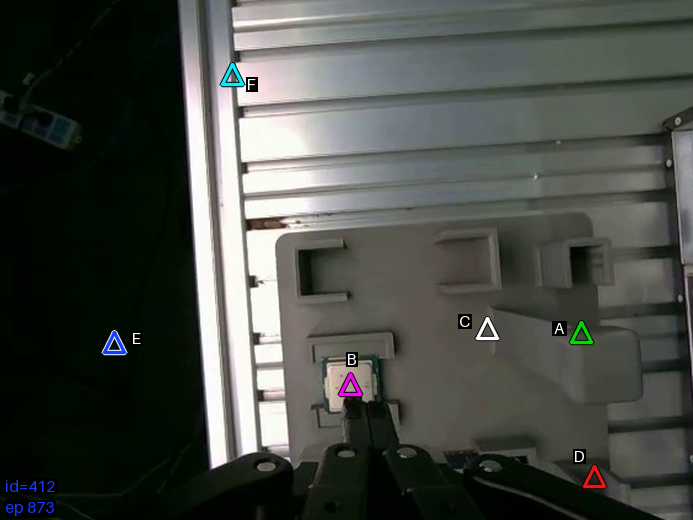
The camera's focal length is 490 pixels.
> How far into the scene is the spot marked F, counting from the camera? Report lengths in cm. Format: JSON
{"estimate_cm": 34.6}
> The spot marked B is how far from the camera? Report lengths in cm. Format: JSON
{"estimate_cm": 31.9}
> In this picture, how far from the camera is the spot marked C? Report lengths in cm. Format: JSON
{"estimate_cm": 33.2}
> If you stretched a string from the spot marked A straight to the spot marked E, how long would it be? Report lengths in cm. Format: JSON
{"estimate_cm": 119.3}
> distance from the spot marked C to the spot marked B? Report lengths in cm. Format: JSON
{"estimate_cm": 10.0}
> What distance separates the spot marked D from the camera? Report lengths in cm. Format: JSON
{"estimate_cm": 31.9}
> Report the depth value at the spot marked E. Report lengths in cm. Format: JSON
{"estimate_cm": 117.6}
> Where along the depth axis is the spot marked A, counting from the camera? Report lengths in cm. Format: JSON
{"estimate_cm": 19.7}
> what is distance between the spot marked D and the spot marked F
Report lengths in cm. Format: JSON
{"estimate_cm": 37.0}
